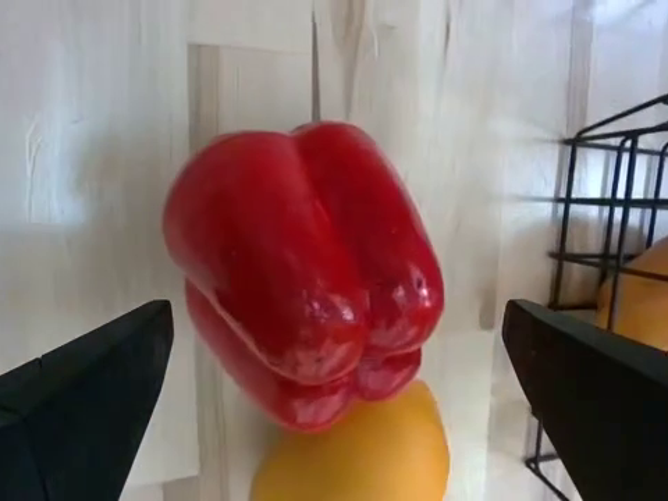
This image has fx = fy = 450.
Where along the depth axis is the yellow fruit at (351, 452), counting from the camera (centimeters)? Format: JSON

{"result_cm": 13.4}

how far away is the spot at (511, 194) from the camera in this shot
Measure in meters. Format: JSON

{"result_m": 0.201}

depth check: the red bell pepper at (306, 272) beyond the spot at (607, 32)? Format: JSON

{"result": false}

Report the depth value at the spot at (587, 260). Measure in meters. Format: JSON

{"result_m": 0.214}

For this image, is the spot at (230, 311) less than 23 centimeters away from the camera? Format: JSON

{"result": true}

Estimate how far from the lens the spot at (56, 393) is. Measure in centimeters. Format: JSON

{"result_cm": 6.2}

